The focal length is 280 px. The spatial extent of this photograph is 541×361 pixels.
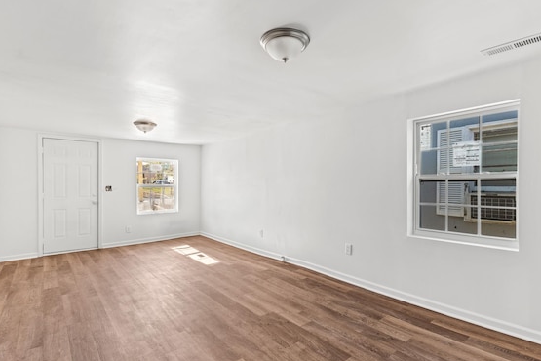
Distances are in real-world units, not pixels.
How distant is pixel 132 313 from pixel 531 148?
4048 millimetres

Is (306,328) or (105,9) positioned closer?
(105,9)

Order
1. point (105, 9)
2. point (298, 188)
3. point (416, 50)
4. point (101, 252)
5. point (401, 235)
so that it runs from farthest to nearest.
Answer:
point (101, 252) > point (298, 188) > point (401, 235) > point (416, 50) > point (105, 9)

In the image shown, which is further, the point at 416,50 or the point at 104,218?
the point at 104,218

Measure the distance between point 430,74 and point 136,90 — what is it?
9.62 feet

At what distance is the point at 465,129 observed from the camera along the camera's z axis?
2830 millimetres

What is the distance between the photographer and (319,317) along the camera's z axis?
273cm

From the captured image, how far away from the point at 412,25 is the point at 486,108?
1460 millimetres

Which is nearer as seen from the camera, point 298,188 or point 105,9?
point 105,9

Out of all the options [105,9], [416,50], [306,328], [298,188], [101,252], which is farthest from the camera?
[101,252]

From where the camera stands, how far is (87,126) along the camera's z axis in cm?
494

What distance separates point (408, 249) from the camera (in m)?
3.07

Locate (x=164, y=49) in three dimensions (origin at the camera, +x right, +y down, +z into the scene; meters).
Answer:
(-0.78, -0.97, 2.17)

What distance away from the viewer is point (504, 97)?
2.43m

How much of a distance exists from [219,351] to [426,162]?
2.84 meters

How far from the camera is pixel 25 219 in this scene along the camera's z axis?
205 inches

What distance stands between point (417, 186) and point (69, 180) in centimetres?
613

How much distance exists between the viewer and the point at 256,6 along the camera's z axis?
1.62 metres

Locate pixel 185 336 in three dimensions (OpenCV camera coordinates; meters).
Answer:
(-0.74, 1.37, 2.46)

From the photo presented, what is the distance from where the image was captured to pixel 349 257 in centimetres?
370

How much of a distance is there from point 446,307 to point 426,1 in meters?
2.73

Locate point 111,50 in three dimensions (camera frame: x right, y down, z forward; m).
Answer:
(-1.17, -0.97, 2.19)

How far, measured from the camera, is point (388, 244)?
3260 mm
